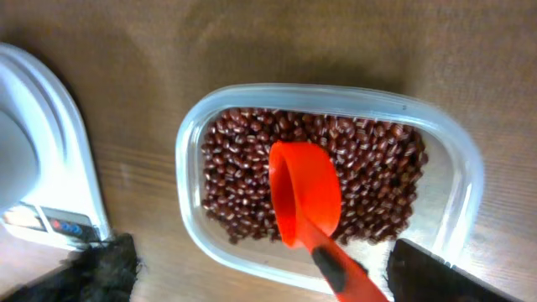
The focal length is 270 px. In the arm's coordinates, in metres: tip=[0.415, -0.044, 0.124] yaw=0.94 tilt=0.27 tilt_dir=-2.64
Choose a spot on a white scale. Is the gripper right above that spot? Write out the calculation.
White scale: at (54, 216)
Where the gripper would land: (306, 145)
Offset right in the image ≈ -0.268 m
Offset up in the image ≈ -0.099 m
Image right, in the arm's axes = (cos(yaw), sin(yaw)) = (cos(0.94), sin(0.94)) = (0.590, 0.808)
Image up, in the arm's axes = (-sin(yaw), cos(yaw)) = (-0.808, 0.590)
Move = offset right × image right + offset up × image up = -0.268 × (0.590, 0.808) + (-0.099) × (-0.808, 0.590) = (-0.078, -0.275) m
Target = tip + move = (0.415, -0.044) + (-0.078, -0.275) = (0.337, -0.319) m
Distance to move = √((-0.078)² + (-0.275)²) = 0.286 m
Lined up (within 0.02 m)? 0.286 ≥ 0.02, so no
